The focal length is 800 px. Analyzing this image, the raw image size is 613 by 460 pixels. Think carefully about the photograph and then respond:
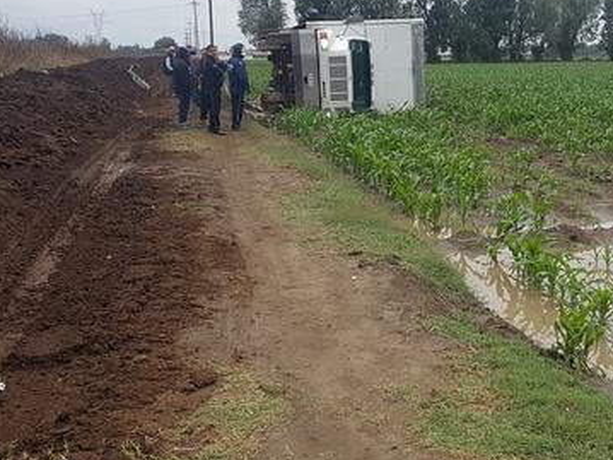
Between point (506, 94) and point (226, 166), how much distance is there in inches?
527

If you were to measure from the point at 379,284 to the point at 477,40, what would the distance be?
7381 centimetres

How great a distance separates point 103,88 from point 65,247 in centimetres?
2148

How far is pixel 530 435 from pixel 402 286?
9.49ft

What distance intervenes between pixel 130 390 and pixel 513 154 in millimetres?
10931

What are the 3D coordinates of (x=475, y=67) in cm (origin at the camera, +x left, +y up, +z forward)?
(-1257, 1204, 5824)

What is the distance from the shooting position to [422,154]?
12.3m

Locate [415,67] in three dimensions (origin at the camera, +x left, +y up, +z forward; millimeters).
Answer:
(-2892, 4275, 20800)

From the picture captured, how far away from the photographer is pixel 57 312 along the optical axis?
6458mm

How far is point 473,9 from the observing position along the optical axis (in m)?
76.9

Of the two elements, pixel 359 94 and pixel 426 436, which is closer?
pixel 426 436

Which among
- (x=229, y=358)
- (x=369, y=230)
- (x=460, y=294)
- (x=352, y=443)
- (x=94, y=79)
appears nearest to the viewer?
(x=352, y=443)

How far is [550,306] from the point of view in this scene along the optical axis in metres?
7.01

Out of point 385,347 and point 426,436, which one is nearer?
point 426,436

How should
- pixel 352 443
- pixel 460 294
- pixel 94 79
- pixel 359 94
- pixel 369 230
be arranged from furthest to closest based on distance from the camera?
pixel 94 79 > pixel 359 94 > pixel 369 230 > pixel 460 294 > pixel 352 443

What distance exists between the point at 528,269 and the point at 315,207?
3.77 m

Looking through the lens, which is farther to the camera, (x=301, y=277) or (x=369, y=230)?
(x=369, y=230)

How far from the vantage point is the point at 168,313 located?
6.34 meters

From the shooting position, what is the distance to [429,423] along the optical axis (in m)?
4.51

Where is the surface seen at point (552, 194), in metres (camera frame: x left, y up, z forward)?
(-3.46, 0.50, 10.99)

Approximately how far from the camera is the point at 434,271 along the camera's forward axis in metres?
7.56

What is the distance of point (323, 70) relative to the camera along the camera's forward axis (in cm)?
1948

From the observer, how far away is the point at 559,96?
22.9 meters
